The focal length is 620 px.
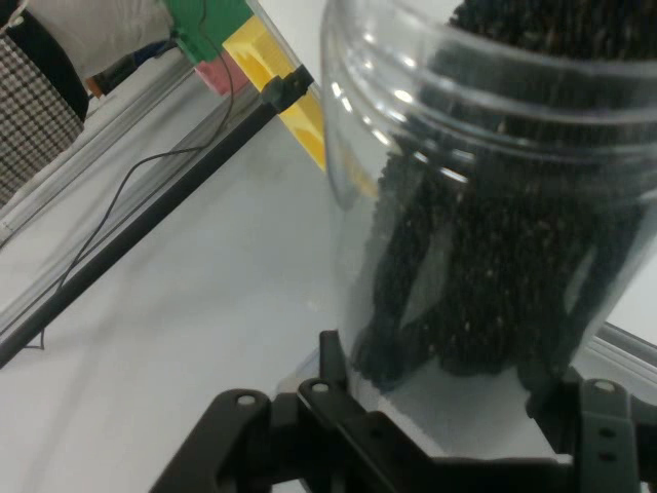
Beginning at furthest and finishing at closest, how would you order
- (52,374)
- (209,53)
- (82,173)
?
(82,173), (209,53), (52,374)

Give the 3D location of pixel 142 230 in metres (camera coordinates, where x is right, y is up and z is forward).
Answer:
(-0.204, 0.017, 0.680)

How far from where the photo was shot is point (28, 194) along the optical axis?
8.298ft

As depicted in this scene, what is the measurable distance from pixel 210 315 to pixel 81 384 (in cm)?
34.2

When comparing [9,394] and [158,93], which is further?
[158,93]

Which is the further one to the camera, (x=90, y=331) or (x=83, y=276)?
(x=90, y=331)

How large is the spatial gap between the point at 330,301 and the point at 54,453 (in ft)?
2.105

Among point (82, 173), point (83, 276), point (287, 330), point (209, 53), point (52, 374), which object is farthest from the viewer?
point (82, 173)

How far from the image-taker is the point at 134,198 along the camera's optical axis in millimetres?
2017

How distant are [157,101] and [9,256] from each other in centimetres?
81.8

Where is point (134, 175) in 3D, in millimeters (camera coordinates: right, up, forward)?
(-663, 243, 2136)

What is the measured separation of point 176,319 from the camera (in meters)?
1.340

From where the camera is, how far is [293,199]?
4.647ft

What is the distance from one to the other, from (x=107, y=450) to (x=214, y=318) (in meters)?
0.310

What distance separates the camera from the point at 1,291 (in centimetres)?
208.9

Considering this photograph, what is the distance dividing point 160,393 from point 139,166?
116.7cm

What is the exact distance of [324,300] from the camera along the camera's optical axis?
1129mm

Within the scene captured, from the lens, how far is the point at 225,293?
131.3 centimetres

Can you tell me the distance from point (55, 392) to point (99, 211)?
2.834ft

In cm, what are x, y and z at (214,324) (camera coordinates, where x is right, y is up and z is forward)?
(-23.2, -15.9, 125.8)

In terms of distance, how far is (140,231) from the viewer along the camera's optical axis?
26.77 inches

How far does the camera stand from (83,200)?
225.6 cm
